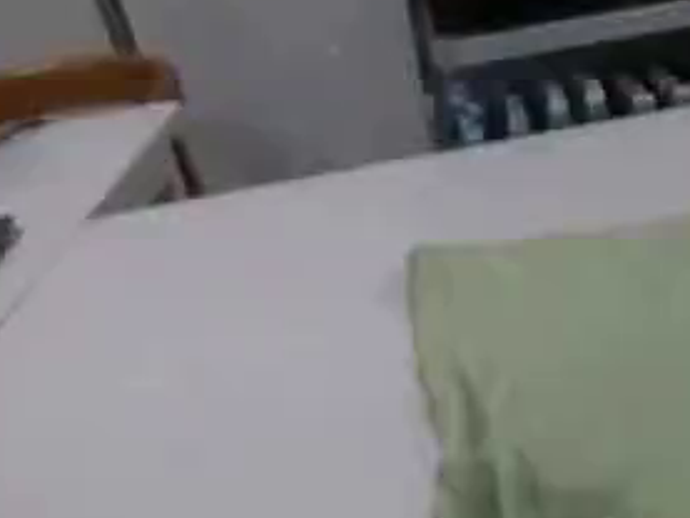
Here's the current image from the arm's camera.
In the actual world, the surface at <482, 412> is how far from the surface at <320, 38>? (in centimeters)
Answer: 168.5
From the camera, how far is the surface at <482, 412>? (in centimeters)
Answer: 35.7
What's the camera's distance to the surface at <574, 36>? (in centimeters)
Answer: 133.4
